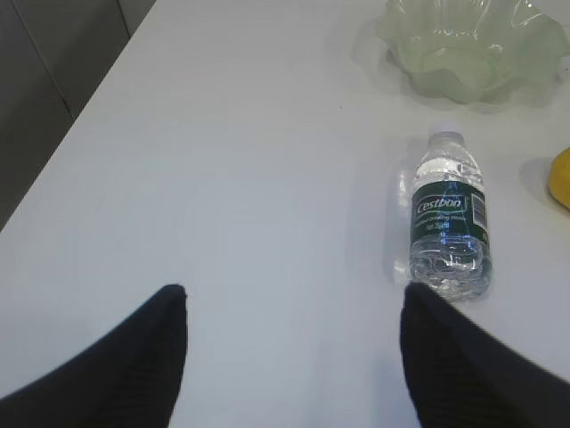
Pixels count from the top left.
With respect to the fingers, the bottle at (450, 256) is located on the right.
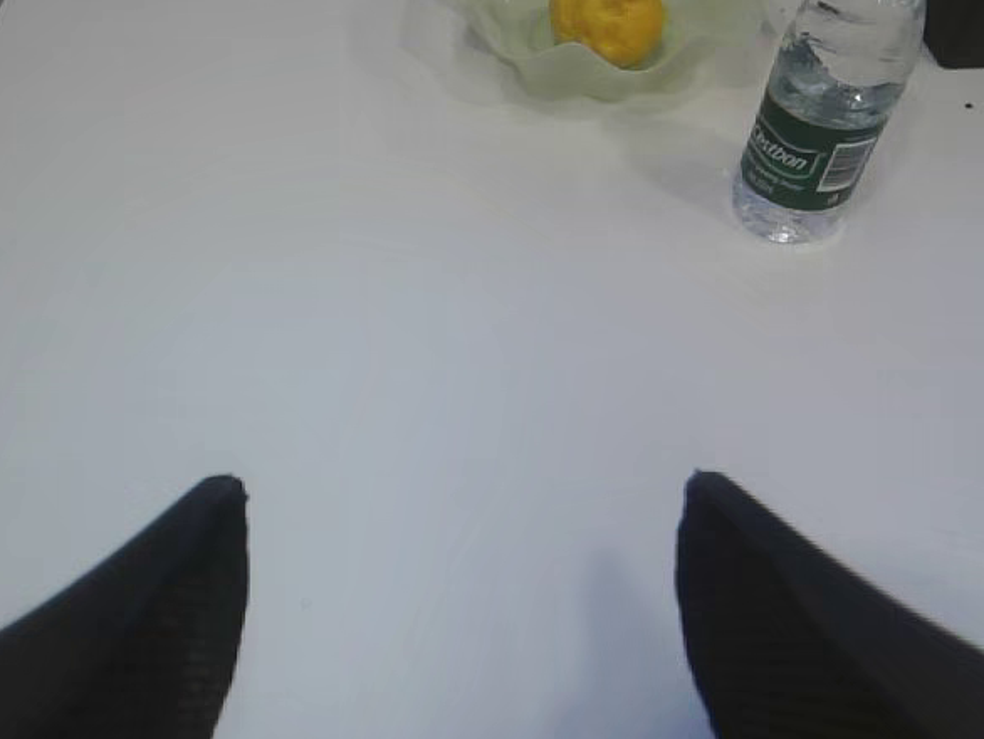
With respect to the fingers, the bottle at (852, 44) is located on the right.
